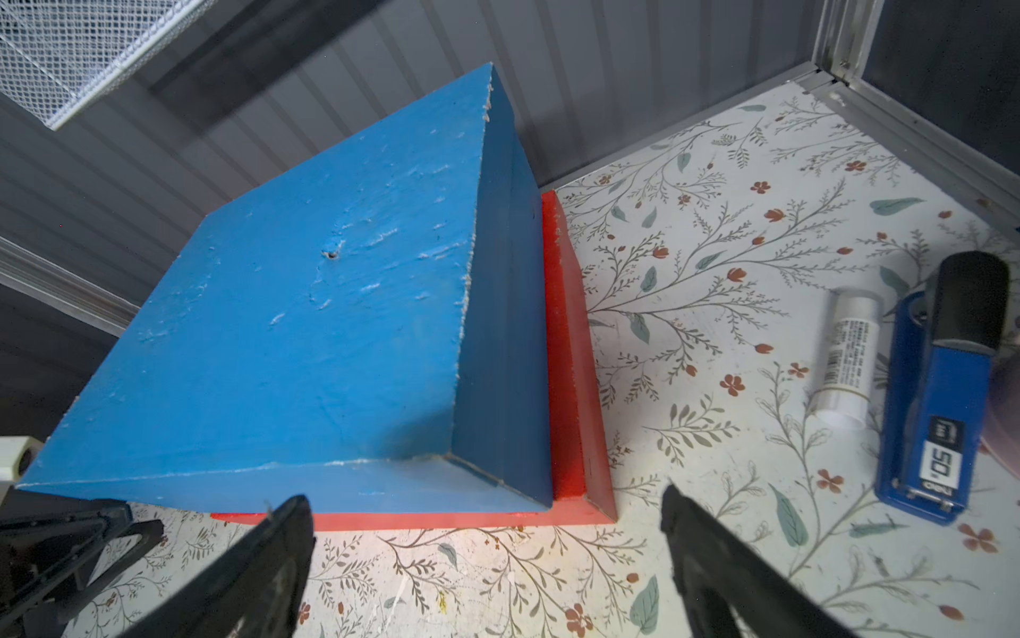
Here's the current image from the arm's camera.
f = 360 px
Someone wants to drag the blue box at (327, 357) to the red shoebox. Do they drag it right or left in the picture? right
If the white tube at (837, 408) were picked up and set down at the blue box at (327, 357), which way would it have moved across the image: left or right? left
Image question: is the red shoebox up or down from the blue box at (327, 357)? down
